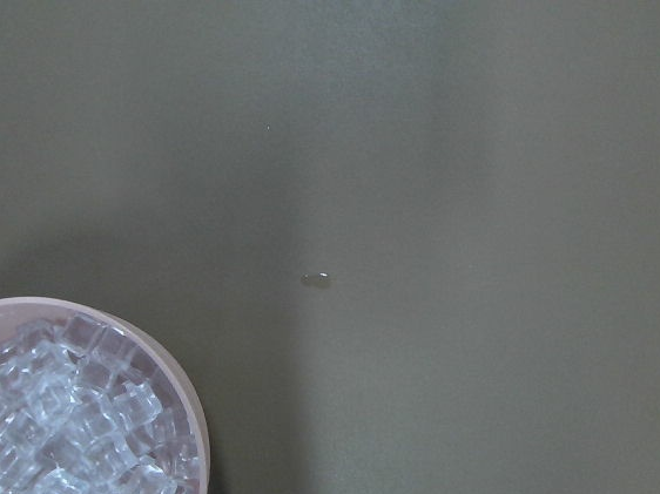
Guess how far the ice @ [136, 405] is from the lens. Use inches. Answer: Roughly 13.5 inches from the viewpoint.
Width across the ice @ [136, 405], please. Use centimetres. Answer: That'd be about 2.5 centimetres.
